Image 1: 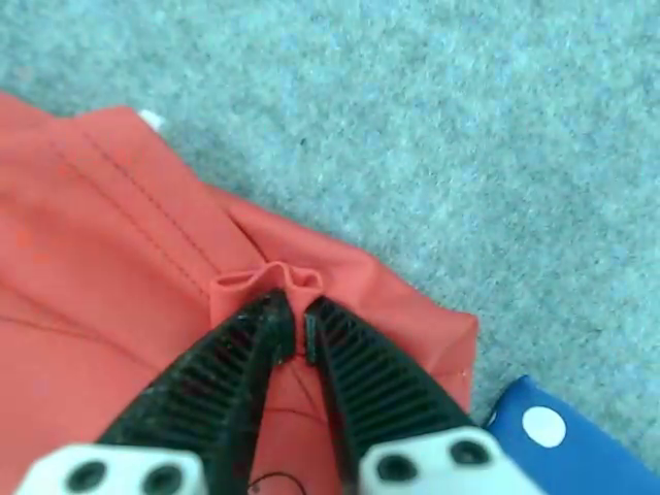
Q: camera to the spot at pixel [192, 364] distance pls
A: The spot at pixel [192, 364] sits about 0.097 meters away.
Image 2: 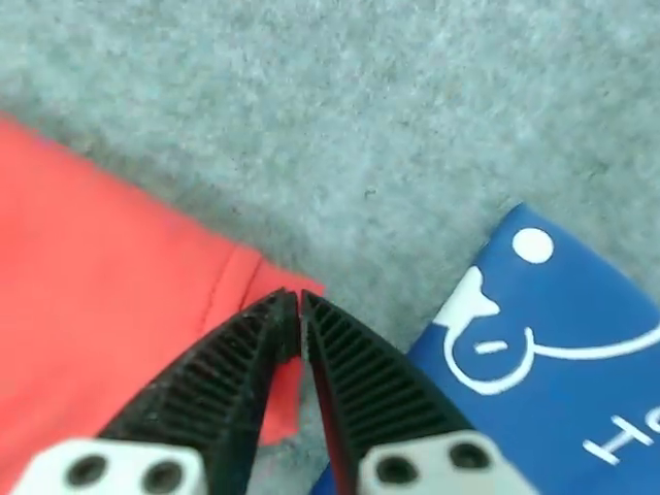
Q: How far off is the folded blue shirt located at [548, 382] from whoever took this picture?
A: Maybe 0.146 meters.
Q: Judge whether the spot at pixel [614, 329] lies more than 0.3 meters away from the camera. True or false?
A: False.
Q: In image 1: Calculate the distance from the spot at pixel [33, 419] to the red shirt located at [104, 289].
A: Straight line: 0.034 meters.
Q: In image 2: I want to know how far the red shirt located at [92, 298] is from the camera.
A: The red shirt located at [92, 298] sits about 0.135 meters away.
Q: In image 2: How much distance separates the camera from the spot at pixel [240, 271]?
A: The depth is 0.137 meters.
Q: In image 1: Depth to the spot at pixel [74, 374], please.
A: The spot at pixel [74, 374] sits about 0.109 meters away.
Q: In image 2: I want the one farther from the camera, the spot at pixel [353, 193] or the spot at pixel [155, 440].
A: The spot at pixel [353, 193] sits farther back.
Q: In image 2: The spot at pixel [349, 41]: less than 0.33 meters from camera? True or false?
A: True.
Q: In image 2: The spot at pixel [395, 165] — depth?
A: It's roughly 0.144 meters from the lens.
